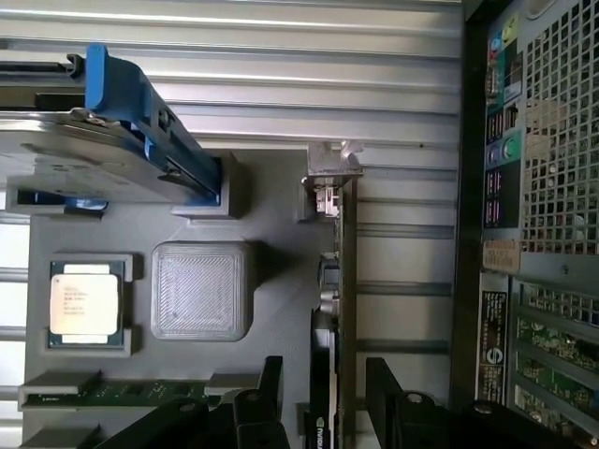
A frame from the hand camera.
further back: the spot at pixel (203, 210) or the spot at pixel (71, 137): The spot at pixel (203, 210).
viewer distance to the spot at pixel (509, 93): 8.2 inches.
the spot at pixel (577, 110) camera range: 6.2 inches.
further back: the spot at pixel (136, 369) or the spot at pixel (69, 154): The spot at pixel (136, 369).
3D distance between the spot at pixel (69, 154) and the spot at pixel (577, 110): 8.0 inches.
the spot at pixel (207, 249) depth estimate: 4.1 inches.
point-to-point distance the spot at pixel (71, 137)–the spot at pixel (207, 249): 2.0 inches.
